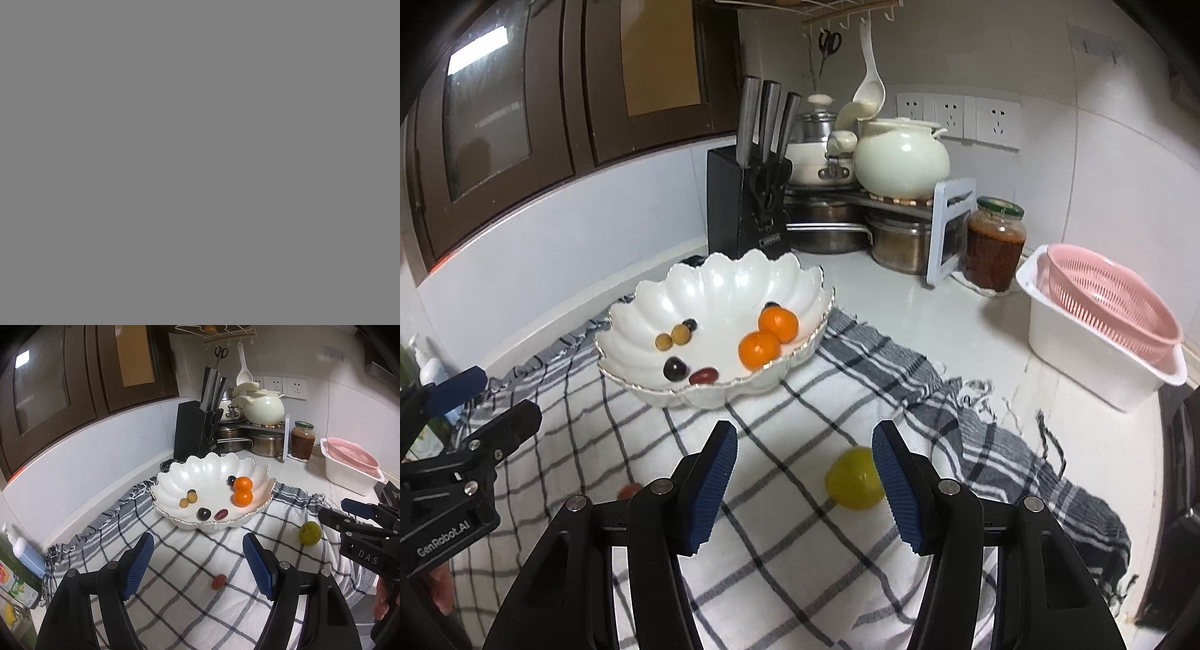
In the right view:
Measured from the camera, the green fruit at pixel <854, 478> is 19 centimetres away.
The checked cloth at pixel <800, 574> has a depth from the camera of 17 centimetres.
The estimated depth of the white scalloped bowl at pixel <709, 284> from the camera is 43 centimetres.
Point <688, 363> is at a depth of 35 centimetres.
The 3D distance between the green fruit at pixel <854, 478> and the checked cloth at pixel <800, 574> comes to 8 centimetres.
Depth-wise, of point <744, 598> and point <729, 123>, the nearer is point <744, 598>.
